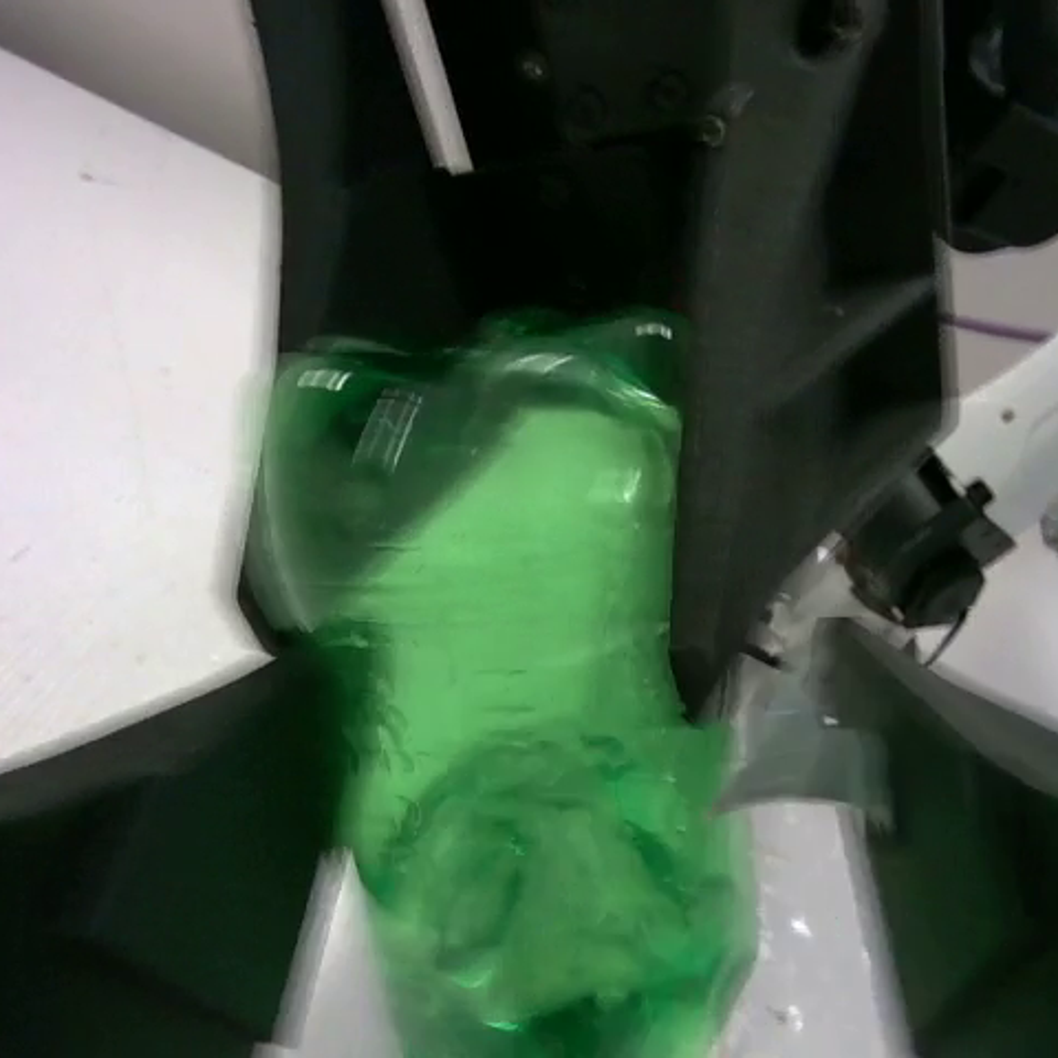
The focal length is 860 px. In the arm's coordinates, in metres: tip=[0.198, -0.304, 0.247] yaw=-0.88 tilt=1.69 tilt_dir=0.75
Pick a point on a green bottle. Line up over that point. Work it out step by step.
Green bottle: at (470, 501)
Going straight down, the gripper lands at: (595, 635)
Gap right in the picture ≈ -0.030 m
Gap up in the picture ≈ -0.018 m (measured in the arm's xy plane; from this camera angle, the point appears above the landing spot)
Picture right, in the arm's axes = (cos(yaw), sin(yaw)) = (cos(-0.88), sin(-0.88)) = (0.637, -0.771)
Picture up, in the arm's axes = (-sin(yaw), cos(yaw)) = (0.771, 0.637)
Move = gap right · picture right + gap up · picture up = -0.030 · (0.637, -0.771) + (-0.018) · (0.771, 0.637) = (-0.033, 0.012) m
New position = tip + move = (0.198, -0.304) + (-0.033, 0.012) = (0.165, -0.292) m
Distance to move = √((-0.033)² + 0.012²) = 0.035 m
Lined up before the move (within 0.02 m)? 0.035 ≥ 0.02, so no
